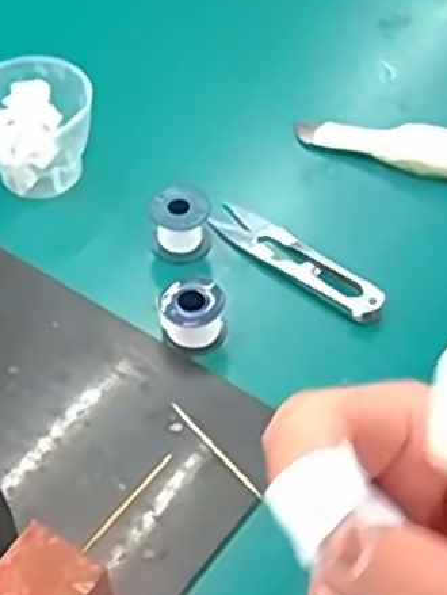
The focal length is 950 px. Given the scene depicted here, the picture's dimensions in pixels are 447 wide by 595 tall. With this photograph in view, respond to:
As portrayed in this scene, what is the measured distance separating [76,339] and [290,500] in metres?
0.273

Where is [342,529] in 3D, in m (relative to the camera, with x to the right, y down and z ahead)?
(0.021, 0.040, 0.163)

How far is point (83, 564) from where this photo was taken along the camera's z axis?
1.029 ft

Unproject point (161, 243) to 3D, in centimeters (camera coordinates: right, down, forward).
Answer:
(-3.1, -2.6, 47.5)

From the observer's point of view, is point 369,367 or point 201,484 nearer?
point 201,484

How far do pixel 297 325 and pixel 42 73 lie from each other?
0.192 m

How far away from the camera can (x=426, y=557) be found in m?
0.190

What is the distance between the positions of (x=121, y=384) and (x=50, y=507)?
6.6cm

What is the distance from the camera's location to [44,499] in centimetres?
38.4

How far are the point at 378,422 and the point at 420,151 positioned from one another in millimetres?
326

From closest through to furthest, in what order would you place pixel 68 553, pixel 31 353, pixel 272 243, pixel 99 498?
pixel 68 553
pixel 99 498
pixel 31 353
pixel 272 243

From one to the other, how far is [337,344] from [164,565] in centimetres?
14.5

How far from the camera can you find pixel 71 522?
377 millimetres

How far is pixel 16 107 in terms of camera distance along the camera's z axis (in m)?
0.512

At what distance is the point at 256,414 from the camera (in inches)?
16.15

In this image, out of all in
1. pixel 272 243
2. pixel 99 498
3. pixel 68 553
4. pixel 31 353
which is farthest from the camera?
pixel 272 243

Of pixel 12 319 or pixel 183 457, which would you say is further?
pixel 12 319

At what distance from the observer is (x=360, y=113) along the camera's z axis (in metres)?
0.562

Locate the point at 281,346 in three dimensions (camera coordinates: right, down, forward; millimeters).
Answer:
(27, 24, 459)

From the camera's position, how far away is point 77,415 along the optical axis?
0.410 m

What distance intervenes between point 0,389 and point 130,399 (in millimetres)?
59

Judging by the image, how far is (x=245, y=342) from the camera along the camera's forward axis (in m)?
0.463

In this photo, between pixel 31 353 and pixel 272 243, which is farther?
pixel 272 243
